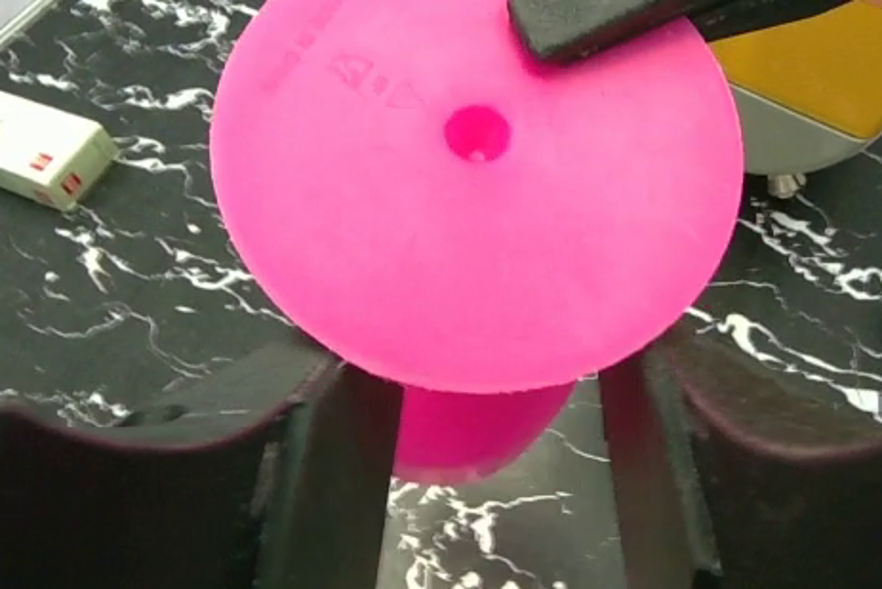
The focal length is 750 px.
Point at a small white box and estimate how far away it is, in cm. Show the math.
Position in the image: (40, 153)
Edge pixels: (0, 185), (31, 101)
Apparent size = √((31 − 0)² + (185 − 101)²) = 90 px
True size ≈ 6.0 cm
Depth = focal length × true size ÷ apparent size = 750 × 6.0 ÷ 90 = 50.0 cm
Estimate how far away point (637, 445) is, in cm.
10.1
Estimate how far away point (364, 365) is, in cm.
8.9
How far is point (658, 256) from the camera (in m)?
0.097
